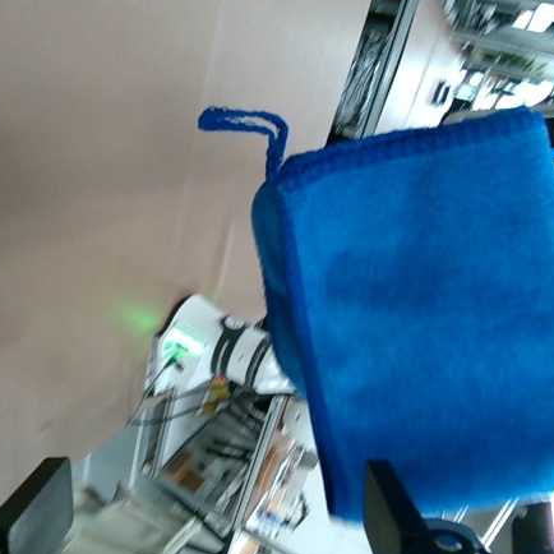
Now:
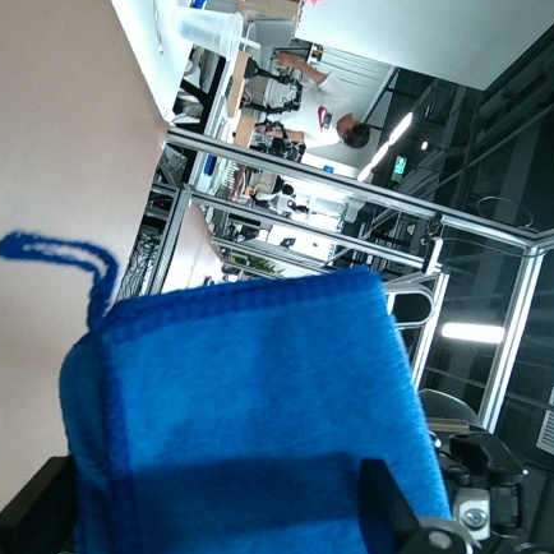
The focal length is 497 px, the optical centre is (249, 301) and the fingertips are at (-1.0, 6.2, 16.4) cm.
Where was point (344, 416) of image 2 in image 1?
[486, 250]
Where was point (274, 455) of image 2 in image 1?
[420, 280]
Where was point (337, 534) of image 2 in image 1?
[473, 347]
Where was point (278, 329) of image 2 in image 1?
[428, 174]
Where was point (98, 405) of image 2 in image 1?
[278, 237]
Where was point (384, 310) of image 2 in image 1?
[539, 151]
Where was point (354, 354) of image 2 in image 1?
[500, 194]
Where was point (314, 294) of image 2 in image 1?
[464, 140]
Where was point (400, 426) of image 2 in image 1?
[542, 260]
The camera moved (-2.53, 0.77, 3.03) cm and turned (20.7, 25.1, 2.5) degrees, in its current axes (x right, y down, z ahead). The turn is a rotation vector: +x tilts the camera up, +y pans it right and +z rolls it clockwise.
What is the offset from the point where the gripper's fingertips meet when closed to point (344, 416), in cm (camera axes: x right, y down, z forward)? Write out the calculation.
In image 1: (486, 250)
Lens distortion: small
Without the rotation = (486, 250) rotated by (-20.7, -25.1, -2.5) degrees = (255, 427)
Disparity in x = 255 - 344 = -89 px
Pixels from centre = 255 - 249 = 6 px
Depth = (focal length * move right - pixels from centre * move ahead) / disparity = (497 * (-2.53) - 6 * 3.03) / (-89) = (-1257.41 - 18.18) / (-89) = -1275.59 / (-89) = 14.3 cm
Right of the camera = (x - centre x) * depth / focal length = (344 - 249) * 14.3 / 497 = 2.7 cm
Down from the camera = (y - centre y) * depth / focal length = (416 - 301) * 14.3 / 497 = 3.3 cm
From the fingertips = (right, down, depth) - fingertips = (2.7, 3.3, 14.3) - (-1.0, 6.2, 16.4) = (3.7, -2.9, -2.1) cm
Between the fingers? no
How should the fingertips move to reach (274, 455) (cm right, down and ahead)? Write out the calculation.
In image 1: (420, 280)
Lens distortion: small
Without the rotation = (420, 280) rotated by (-20.7, -25.1, -2.5) degrees = (199, 462)
Disparity in x = 199 - 274 = -75 px
Pixels from centre = 199 - 249 = -50 px
Depth = (focal length * move right - pixels from centre * move ahead) / disparity = (497 * (-2.53) - (-50) * 3.03) / (-75) = (-1257.41 - (-151.5)) / (-75) = -1105.91 / (-75) = 14.7 cm
Right of the camera = (x - centre x) * depth / focal length = (274 - 249) * 14.7 / 497 = 0.7 cm
Down from the camera = (y - centre y) * depth / focal length = (455 - 301) * 14.7 / 497 = 4.6 cm
From the fingertips = (right, down, depth) - fingertips = (0.7, 4.6, 14.7) - (-1.0, 6.2, 16.4) = (1.7, -1.6, -1.7) cm
Between the fingers? maybe
